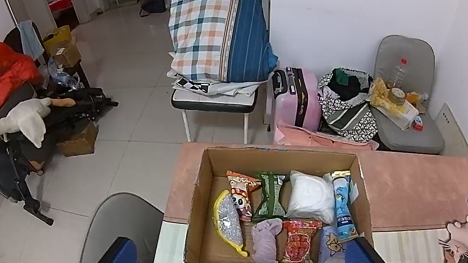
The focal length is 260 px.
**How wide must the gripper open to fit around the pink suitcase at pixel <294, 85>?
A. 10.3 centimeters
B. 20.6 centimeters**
B. 20.6 centimeters

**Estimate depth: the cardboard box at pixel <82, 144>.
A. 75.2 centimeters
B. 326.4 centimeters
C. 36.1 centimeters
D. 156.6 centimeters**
D. 156.6 centimeters

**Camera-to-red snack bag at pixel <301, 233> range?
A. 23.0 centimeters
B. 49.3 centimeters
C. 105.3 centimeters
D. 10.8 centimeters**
B. 49.3 centimeters

